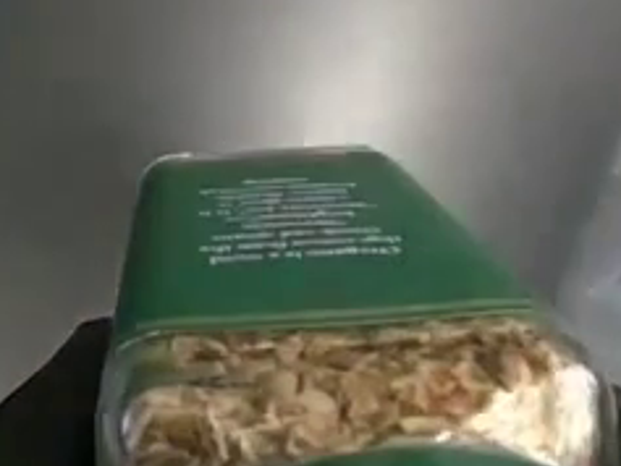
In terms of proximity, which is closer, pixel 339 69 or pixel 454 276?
pixel 454 276

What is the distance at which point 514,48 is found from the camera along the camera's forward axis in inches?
10.28

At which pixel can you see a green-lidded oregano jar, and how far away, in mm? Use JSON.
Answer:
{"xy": [339, 333], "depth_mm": 70}

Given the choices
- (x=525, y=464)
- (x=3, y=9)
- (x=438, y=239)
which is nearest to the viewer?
(x=525, y=464)

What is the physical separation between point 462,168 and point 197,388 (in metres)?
0.208

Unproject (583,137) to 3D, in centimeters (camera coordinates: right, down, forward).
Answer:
(8.3, -3.0, 26.9)

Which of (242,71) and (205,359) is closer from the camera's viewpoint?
(205,359)

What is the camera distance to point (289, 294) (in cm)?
7.6

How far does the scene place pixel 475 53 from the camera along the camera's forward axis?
0.849 ft

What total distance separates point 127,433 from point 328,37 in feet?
0.654

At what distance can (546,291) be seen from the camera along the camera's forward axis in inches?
10.78

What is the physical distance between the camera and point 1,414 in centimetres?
7.7

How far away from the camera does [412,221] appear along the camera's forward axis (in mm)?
92

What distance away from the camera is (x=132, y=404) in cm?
6.5

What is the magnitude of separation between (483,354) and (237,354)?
0.065ft

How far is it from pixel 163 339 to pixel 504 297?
3.0 centimetres

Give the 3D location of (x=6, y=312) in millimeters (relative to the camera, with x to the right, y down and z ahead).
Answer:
(-89, 23, 241)

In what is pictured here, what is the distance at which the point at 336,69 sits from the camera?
0.824ft
